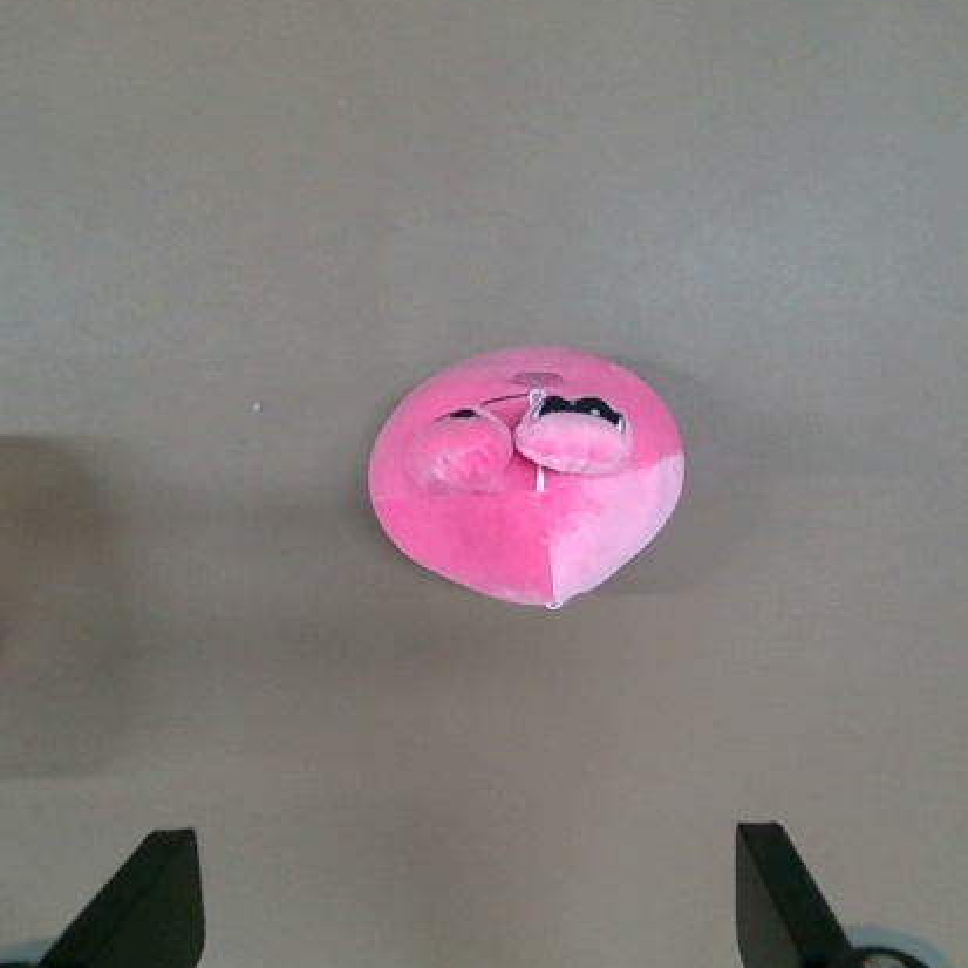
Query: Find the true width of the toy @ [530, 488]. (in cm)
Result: 17.0cm
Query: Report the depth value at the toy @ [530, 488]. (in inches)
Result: 18.5in
